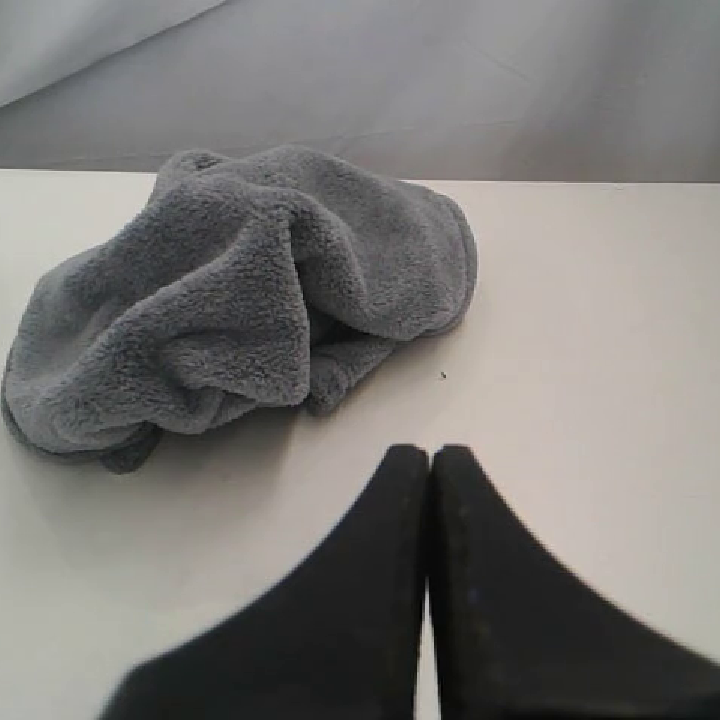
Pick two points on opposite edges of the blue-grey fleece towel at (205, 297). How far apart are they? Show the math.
True size ~ 29.2 cm
Endpoints: (8, 355), (465, 221)
Size in the image = sqrt((465 - 8)**2 + (355 - 221)**2) = 476 px
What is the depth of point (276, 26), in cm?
109.6
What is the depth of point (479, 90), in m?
1.160
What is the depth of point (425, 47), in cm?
112.2
